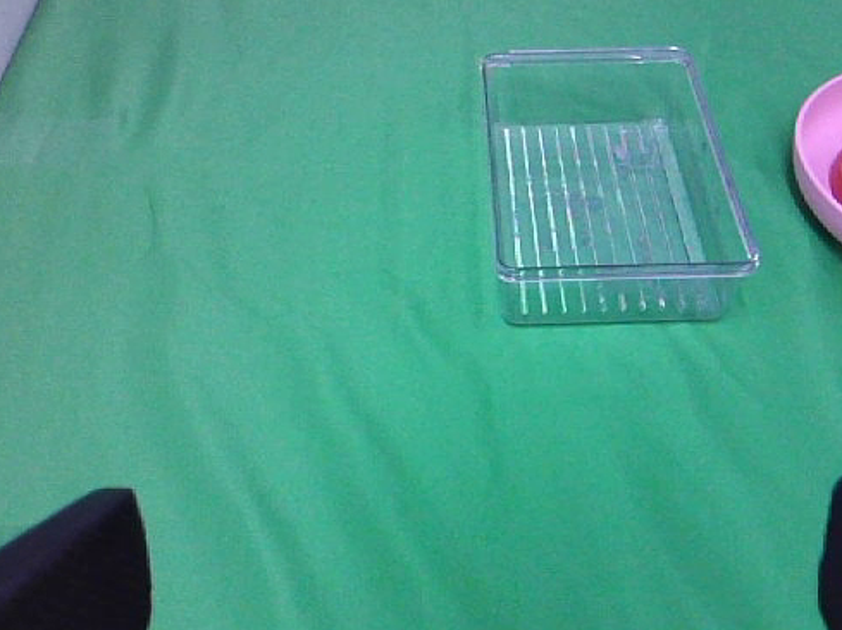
Let me know whether the tray at (617, 185) exceeds 300 mm in width.
No
If I'm looking through this camera, how far away is the plate at (823, 202)?
Around 489 mm
How far does the camera sit from the tray at (617, 185)?
Around 535 mm
